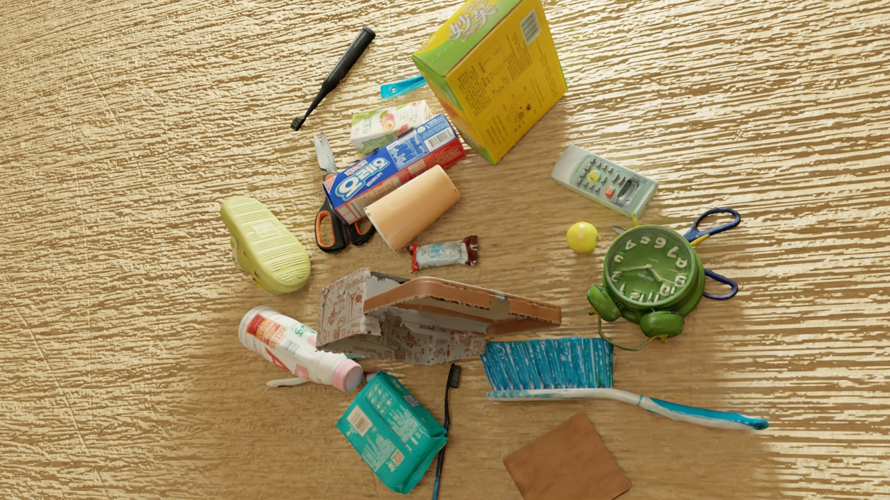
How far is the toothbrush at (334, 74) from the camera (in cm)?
106.9
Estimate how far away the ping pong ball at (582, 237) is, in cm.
81.0
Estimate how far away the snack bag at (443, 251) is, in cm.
88.2
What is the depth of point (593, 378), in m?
0.706
